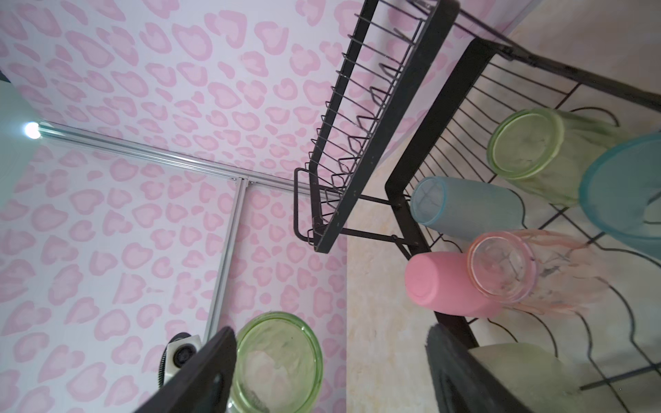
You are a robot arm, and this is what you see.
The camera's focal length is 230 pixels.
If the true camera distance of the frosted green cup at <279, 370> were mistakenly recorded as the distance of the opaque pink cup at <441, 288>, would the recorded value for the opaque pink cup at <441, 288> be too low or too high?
too low
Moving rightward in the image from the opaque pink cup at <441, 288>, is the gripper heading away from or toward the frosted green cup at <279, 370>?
away from
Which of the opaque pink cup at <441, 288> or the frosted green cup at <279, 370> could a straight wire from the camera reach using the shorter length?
the frosted green cup
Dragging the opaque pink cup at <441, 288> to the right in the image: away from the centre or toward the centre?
away from the centre
